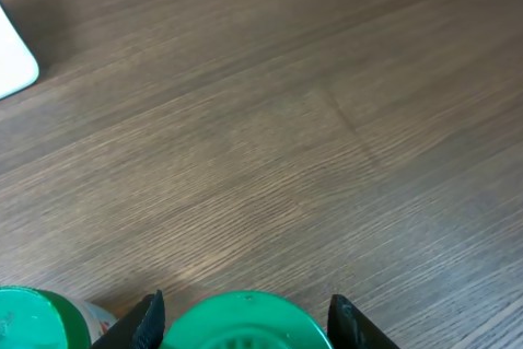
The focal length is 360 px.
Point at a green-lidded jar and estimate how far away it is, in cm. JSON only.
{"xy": [246, 336], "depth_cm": 7.5}
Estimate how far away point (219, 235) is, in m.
0.260
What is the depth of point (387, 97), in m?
0.312
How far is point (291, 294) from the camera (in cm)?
24.2
